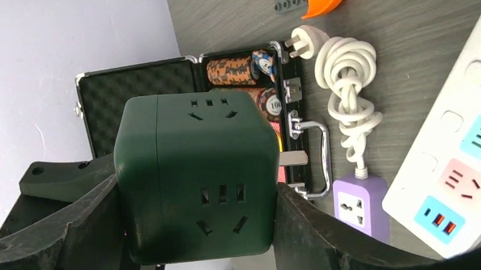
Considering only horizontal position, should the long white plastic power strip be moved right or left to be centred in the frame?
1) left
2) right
1
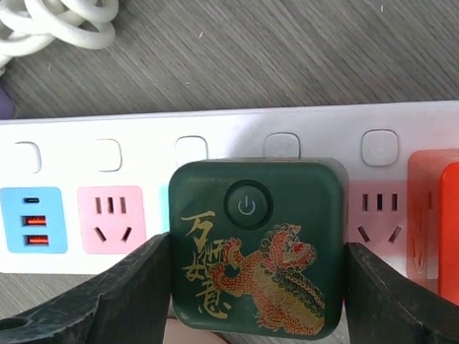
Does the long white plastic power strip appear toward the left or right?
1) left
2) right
1
